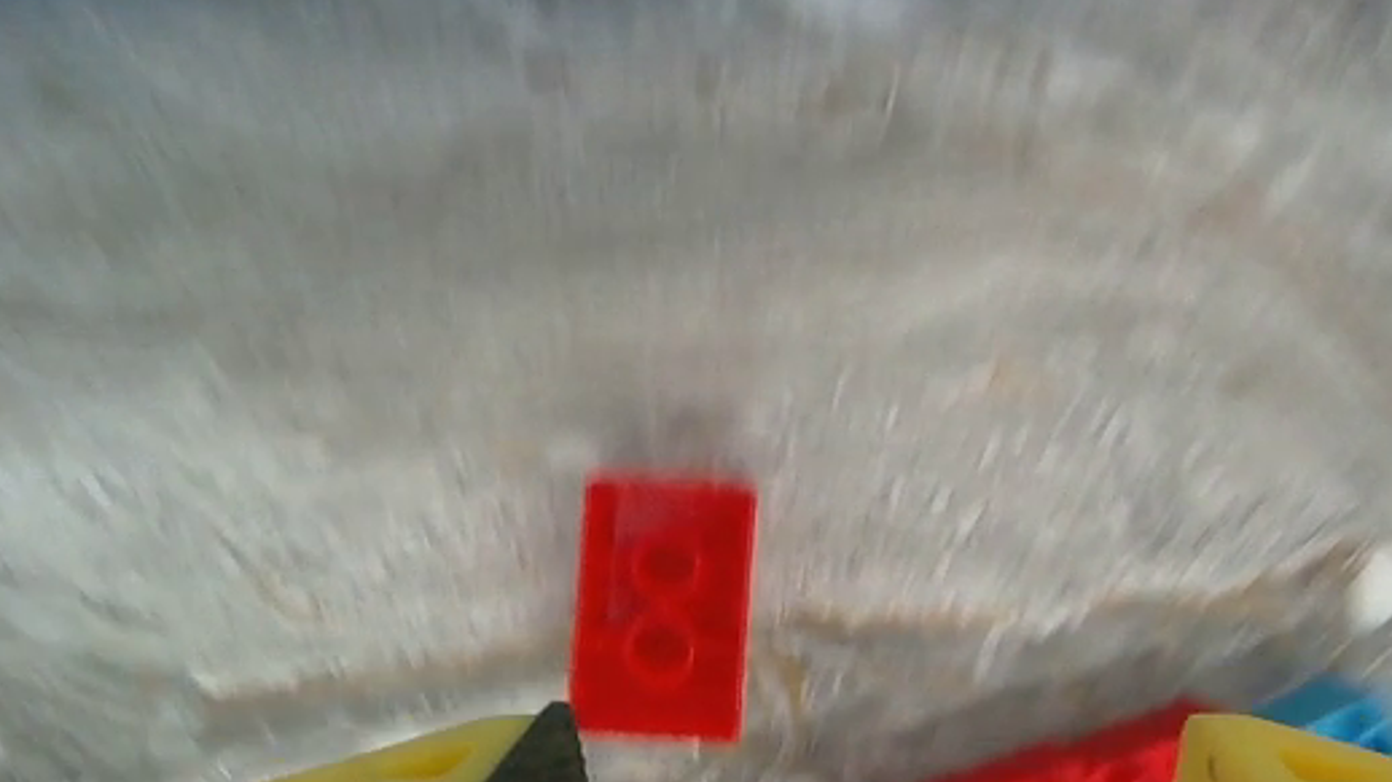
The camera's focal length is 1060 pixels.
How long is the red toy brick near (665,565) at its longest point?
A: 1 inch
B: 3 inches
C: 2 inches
C
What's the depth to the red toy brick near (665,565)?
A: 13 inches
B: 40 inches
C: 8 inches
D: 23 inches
C
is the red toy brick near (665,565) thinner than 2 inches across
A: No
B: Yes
B
